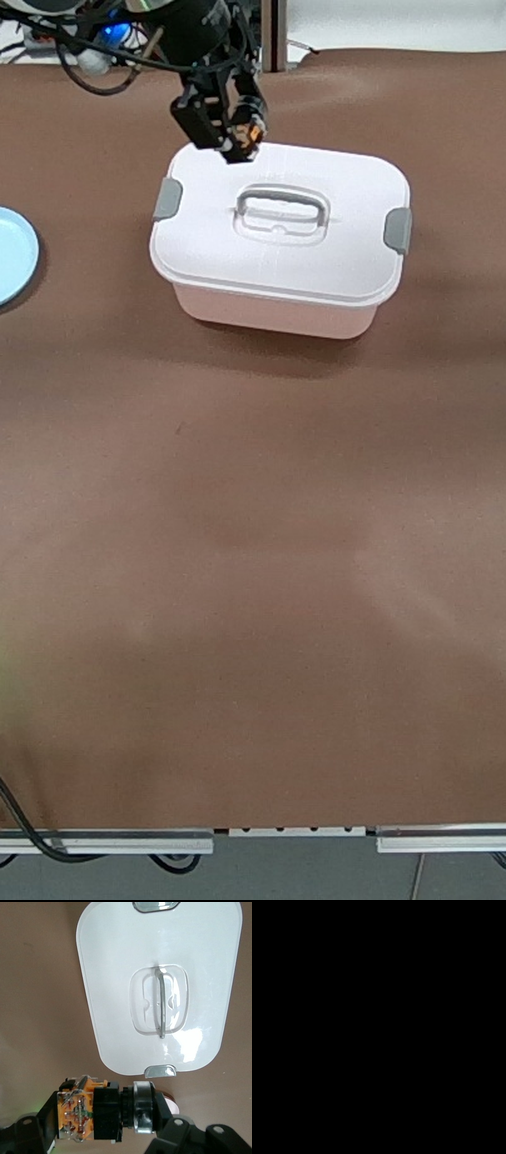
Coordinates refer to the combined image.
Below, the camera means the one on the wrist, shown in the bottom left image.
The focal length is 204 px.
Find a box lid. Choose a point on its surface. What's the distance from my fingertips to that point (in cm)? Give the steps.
Where the fingertips would meet: at (108, 1107), depth ≈ 16.4 cm
Box lid: at (203, 965), depth ≈ 30.7 cm
Ahead = object depth − fingertip depth = 30.7 − 16.4 = 14.3 cm
Right of the fingertips ≈ 13.6 cm
Down from the fingertips ≈ -16.1 cm
Distance = √(ahead² + right² + down²) = √(14.3² + 13.6² + (-16.1)²) = 25.5 cm
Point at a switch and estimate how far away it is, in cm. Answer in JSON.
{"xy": [103, 1114], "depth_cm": 13.0}
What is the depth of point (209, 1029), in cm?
36.5
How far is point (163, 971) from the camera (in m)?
0.32
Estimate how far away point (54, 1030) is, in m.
0.55
